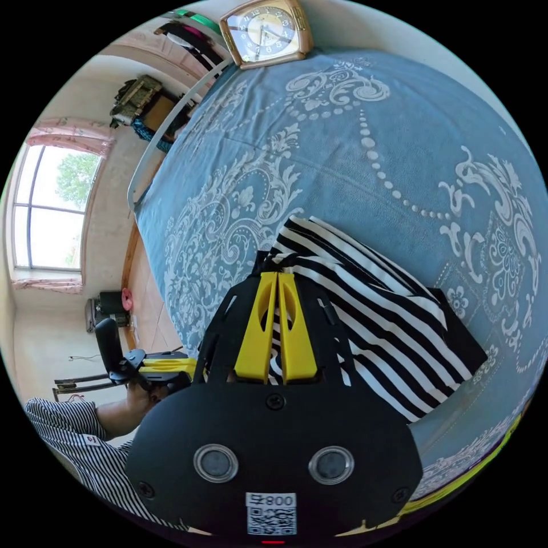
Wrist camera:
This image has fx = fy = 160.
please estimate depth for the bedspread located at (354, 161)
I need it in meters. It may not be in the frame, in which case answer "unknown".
0.191 m from the camera.
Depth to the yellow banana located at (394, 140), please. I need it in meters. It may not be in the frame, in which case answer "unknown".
unknown
